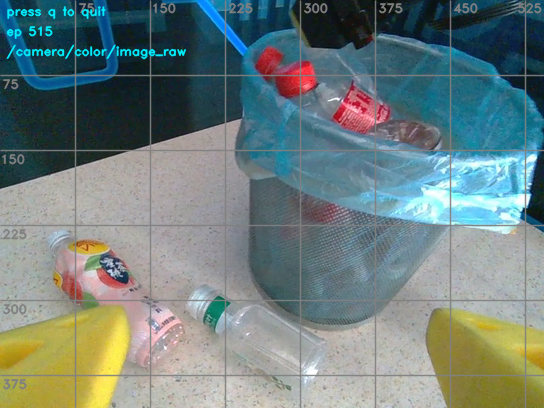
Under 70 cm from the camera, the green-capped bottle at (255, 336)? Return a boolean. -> True
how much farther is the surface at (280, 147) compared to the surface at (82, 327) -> 16.7 cm
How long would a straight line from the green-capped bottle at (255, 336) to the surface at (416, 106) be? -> 31.3 cm
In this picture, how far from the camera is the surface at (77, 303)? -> 36.4 cm
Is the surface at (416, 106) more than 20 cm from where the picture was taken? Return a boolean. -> True
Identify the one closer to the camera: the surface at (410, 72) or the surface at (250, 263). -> The surface at (410, 72)
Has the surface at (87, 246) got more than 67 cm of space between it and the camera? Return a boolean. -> False
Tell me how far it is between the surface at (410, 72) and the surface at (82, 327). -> 40.7 cm
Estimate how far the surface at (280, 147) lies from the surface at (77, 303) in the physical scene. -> 29.6 cm
